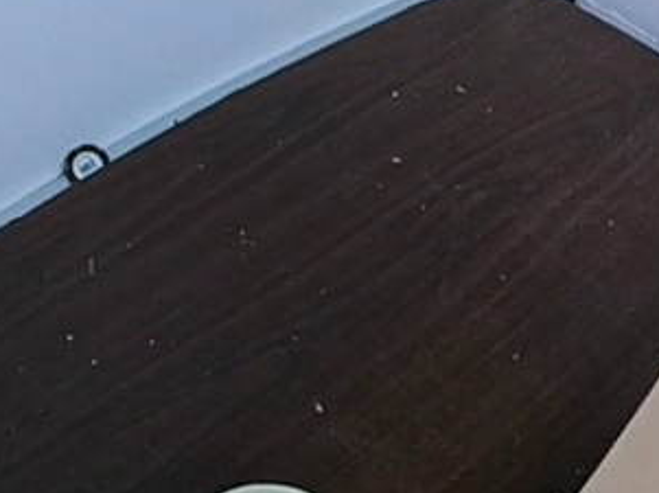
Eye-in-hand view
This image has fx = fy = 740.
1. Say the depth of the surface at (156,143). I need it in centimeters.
60.3 cm
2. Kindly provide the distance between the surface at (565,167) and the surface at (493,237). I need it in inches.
4.1 in
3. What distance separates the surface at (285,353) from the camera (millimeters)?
463 mm
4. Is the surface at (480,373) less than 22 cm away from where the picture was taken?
nope
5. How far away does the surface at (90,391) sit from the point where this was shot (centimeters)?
45.0 cm
